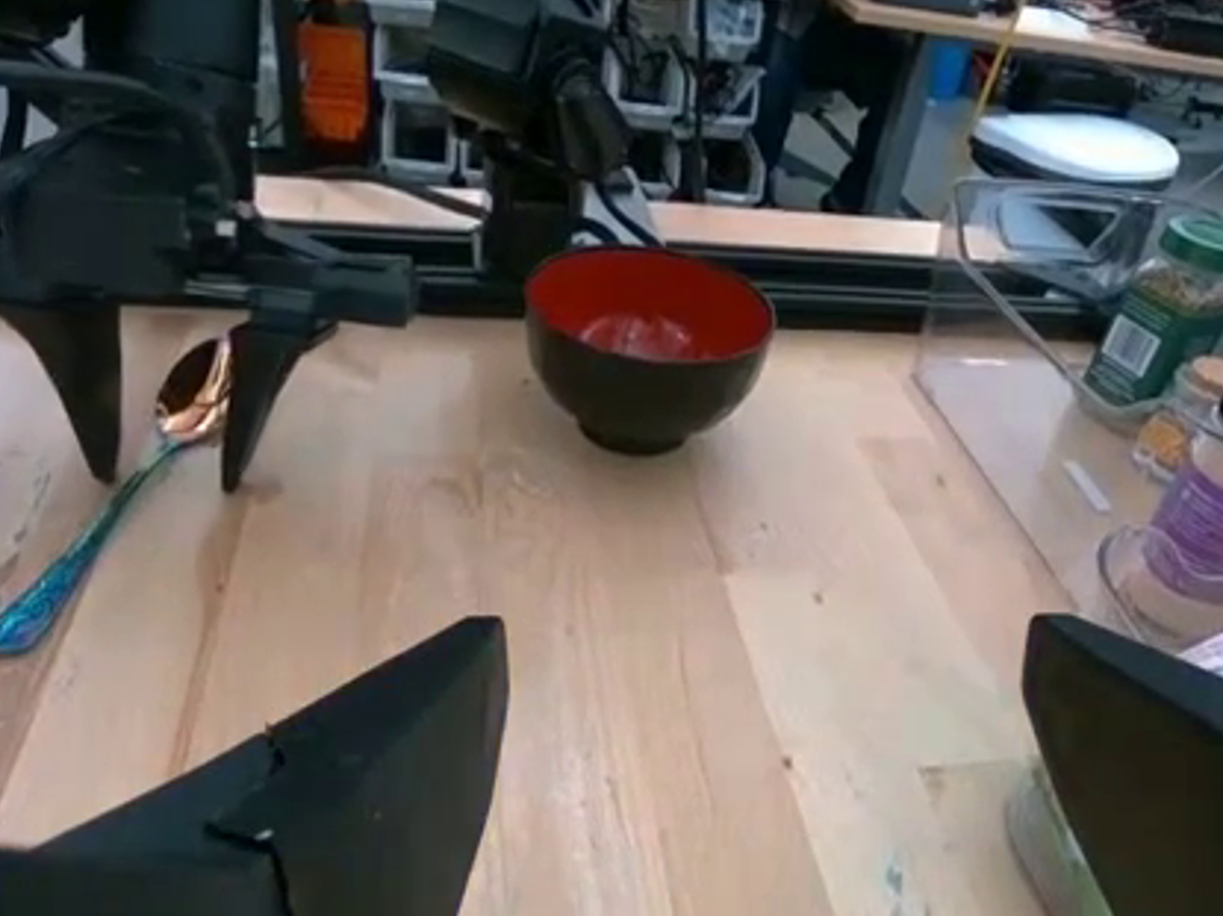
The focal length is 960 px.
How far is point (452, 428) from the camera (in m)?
0.44
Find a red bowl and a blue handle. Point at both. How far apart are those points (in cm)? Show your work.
Red bowl: pixel (649, 322), depth ≈ 47.9 cm
Blue handle: pixel (13, 631), depth ≈ 31.2 cm
Gap in the image plane ≈ 24.5 cm
Depth gap = 47.9 − 31.2 = 16.7 cm
Distance = √(gap in the image plane² + depth gap²) = √(24.5² + 16.7²) = 29.7 cm
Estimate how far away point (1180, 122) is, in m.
4.04
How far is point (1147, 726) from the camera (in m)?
0.08
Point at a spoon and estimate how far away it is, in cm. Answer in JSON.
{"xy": [190, 399], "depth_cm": 41.8}
